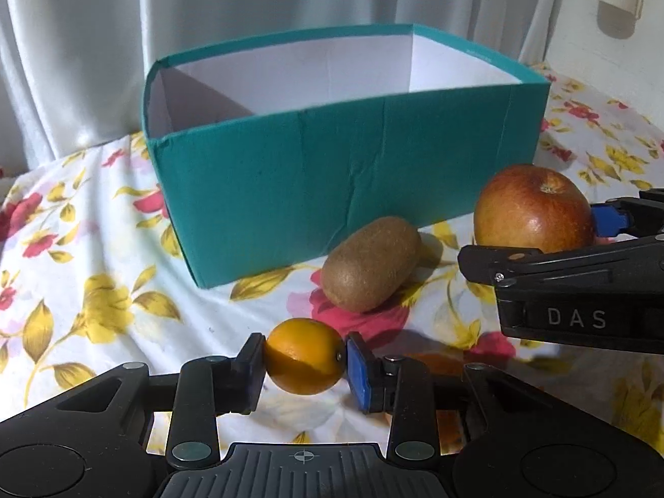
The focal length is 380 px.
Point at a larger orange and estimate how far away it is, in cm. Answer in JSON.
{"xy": [305, 360], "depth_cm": 12.5}
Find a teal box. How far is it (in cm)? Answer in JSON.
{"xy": [280, 143], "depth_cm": 18.6}
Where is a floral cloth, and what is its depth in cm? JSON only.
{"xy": [41, 280], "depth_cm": 25.4}
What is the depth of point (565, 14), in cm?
48.9
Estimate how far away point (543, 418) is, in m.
0.063
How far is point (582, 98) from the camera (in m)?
0.481
